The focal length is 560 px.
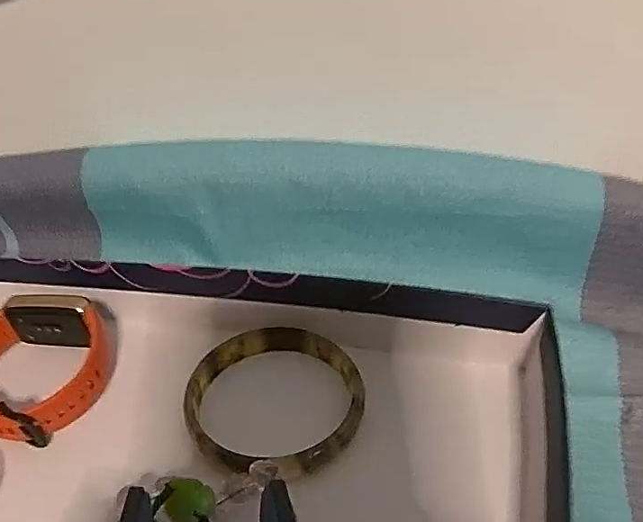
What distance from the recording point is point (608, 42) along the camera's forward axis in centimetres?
20.2

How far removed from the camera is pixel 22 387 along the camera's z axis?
0.645 ft

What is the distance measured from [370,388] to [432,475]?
4.0cm

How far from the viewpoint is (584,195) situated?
0.227 metres

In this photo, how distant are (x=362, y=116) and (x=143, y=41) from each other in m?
0.109

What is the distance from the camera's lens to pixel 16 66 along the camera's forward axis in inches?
10.16

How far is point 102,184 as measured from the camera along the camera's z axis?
26.9 cm

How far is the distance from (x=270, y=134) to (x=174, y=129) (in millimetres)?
50

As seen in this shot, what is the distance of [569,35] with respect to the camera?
20.5 cm

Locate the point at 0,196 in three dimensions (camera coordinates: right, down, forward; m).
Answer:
(-0.185, -0.045, 0.285)

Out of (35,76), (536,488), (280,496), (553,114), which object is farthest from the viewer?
(35,76)

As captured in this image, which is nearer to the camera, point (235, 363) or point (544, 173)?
point (235, 363)

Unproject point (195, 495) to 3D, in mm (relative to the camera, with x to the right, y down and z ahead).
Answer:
(-33, 64, 139)

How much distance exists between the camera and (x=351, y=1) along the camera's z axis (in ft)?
0.717

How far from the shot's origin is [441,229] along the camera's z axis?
0.247 m

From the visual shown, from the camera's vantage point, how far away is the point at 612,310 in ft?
0.782

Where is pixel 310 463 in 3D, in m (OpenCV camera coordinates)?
(-0.002, 0.062, 0.161)

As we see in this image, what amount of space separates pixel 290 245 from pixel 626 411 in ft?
0.551

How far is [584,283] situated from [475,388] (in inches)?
3.82

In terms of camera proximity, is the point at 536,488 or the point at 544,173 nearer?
the point at 536,488

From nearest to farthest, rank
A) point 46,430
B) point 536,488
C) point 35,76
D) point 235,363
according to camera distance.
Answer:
point 536,488 → point 46,430 → point 235,363 → point 35,76

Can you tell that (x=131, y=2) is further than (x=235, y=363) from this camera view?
Yes

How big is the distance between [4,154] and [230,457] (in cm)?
24.6
